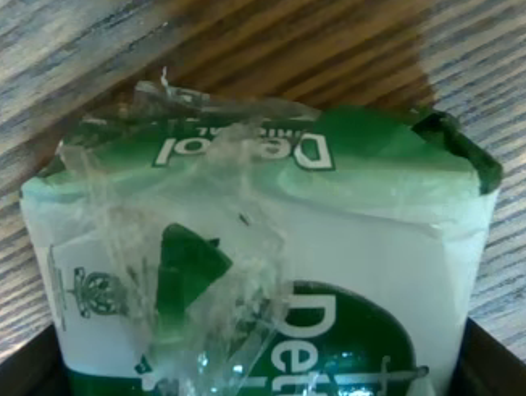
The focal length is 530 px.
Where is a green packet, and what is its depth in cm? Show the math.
Position in the image: (258, 228)
Endpoints: (36, 248), (483, 248)
Size in pixels = 483 - 36 = 447 px
Actual size ≈ 5.4 cm
Distance from the camera = focal length * actual size / size in pixels = 530 * 5.4 / 447 = 6.4 cm
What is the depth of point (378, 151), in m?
0.063
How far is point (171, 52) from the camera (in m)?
0.077
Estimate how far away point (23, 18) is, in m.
0.075
